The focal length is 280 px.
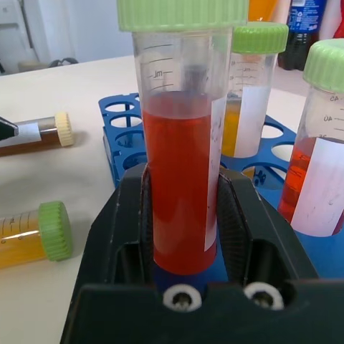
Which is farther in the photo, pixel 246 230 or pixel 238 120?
pixel 238 120

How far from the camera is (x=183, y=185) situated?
0.289 ft

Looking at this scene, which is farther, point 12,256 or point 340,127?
point 12,256

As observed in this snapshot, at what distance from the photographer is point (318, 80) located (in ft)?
0.317

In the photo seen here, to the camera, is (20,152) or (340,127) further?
(20,152)

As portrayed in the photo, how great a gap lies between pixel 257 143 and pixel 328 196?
0.071 meters

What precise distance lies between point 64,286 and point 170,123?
11.9cm

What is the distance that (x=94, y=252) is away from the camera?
0.218ft

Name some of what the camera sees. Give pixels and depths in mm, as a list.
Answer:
- red tube [179, 180]: 87 mm

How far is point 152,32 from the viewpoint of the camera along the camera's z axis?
0.218 feet

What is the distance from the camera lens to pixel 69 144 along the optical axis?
282 mm

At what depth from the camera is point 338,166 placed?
105mm

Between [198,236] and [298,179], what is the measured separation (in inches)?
1.93

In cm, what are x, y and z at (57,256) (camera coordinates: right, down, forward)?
(-6.4, 4.7, 15.4)

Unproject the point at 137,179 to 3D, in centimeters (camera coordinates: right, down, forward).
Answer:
(-1.1, 0.2, 9.1)

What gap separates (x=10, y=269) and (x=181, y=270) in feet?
0.376

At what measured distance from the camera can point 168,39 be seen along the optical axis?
0.068m

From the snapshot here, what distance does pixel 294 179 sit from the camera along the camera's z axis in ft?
0.388
